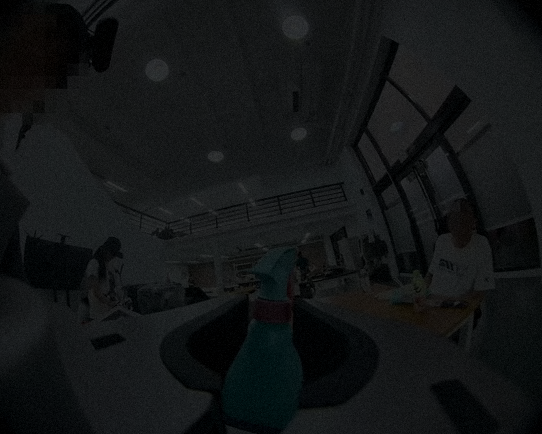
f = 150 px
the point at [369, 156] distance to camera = 11.5 ft
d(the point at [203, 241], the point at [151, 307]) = 10.9 ft
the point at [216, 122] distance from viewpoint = 10.8 ft
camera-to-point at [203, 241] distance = 15.9 ft
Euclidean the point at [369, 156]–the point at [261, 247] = 15.3 ft
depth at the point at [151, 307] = 5.2 ft
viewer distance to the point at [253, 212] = 16.8 ft
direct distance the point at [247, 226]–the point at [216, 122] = 10.4 ft
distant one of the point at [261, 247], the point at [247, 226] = the point at [261, 247]
